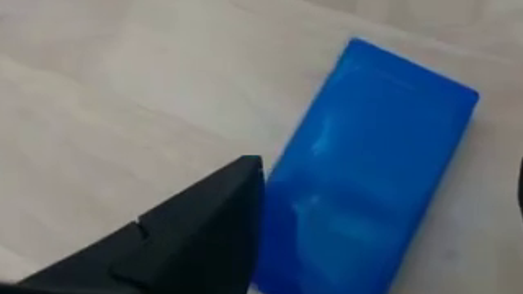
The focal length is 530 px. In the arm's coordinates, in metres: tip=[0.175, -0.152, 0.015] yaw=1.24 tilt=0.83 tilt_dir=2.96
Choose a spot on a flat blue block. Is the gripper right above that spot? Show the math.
Flat blue block: pixel (370, 187)
Spot straight below the gripper: (392, 182)
Error right in the picture ≈ -0.005 m
Error up in the picture ≈ -0.001 m
Picture right, in the arm's axes = (cos(yaw), sin(yaw)) = (cos(1.24), sin(1.24)) = (0.325, 0.946)
Picture up, in the arm's axes = (-sin(yaw), cos(yaw)) = (-0.946, 0.325)
Move = error right × picture right + error up × picture up = -0.005 × (0.325, 0.946) + (-0.001) × (-0.946, 0.325) = (-0.001, -0.005) m
New position = tip + move = (0.175, -0.152) + (-0.001, -0.005) = (0.174, -0.157) m
Length of the move = √((-0.001)² + (-0.005)²) = 0.005 m
Lined up (within 0.02 m)? 0.005 < 0.02, so yes
